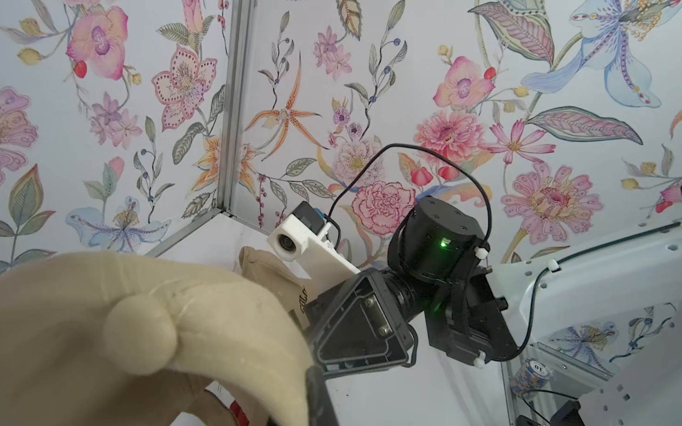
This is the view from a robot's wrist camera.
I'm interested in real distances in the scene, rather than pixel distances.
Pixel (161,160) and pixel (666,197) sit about thirty-six inches from each other.
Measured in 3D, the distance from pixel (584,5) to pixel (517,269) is eighteen inches.
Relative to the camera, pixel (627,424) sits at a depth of fifteen inches.
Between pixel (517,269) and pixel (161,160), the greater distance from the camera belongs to pixel (161,160).
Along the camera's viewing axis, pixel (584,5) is twenty-one inches out.
